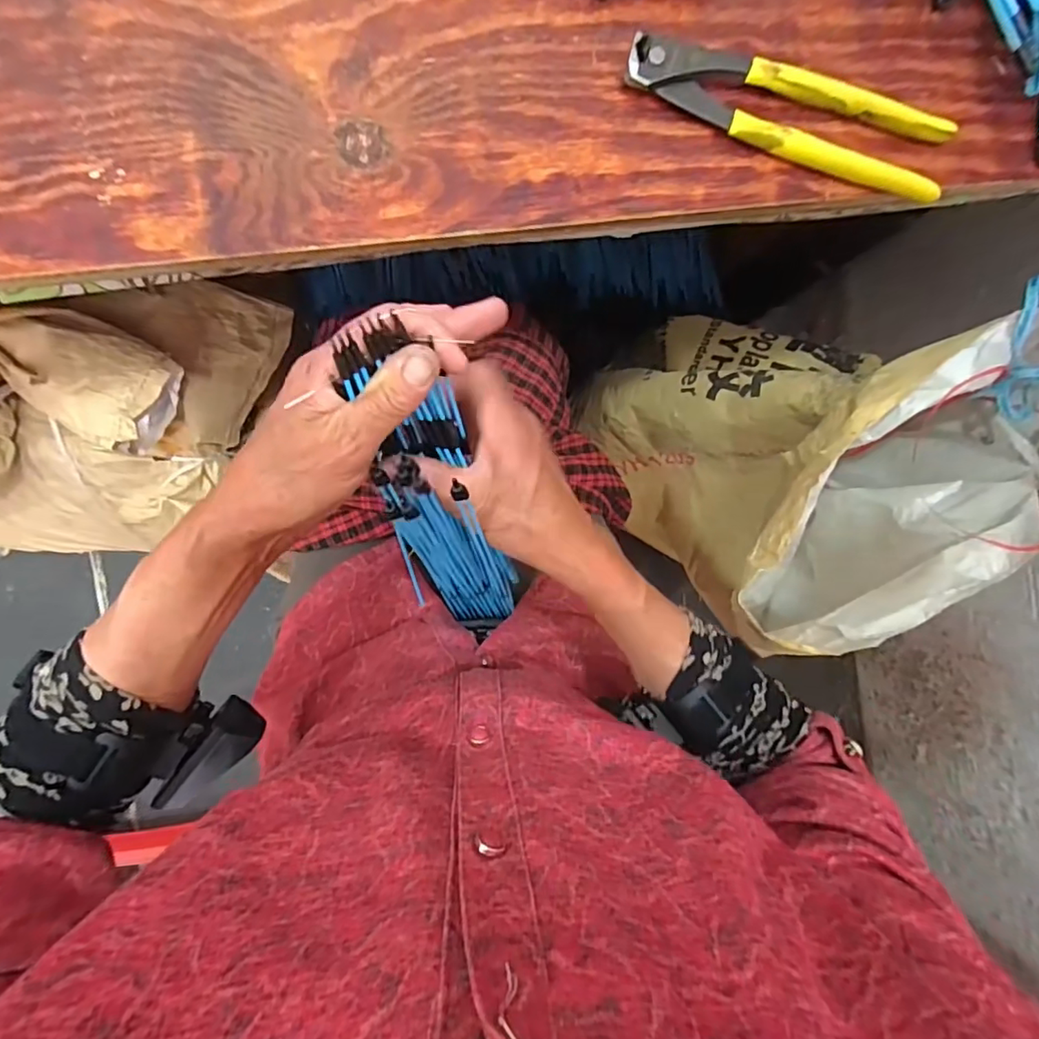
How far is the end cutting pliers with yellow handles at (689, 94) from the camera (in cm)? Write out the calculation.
Opposite edges: (626, 77), (941, 188)
Physical size: about 20.0 cm
Apparent size = sqrt((941 - 626)^2 + (188 - 77)^2) = 334 px
Focal length: about 550 px
Distance from the camera = focal length * physical size / apparent size = 550 * 20.0 / 334 = 32.9 cm
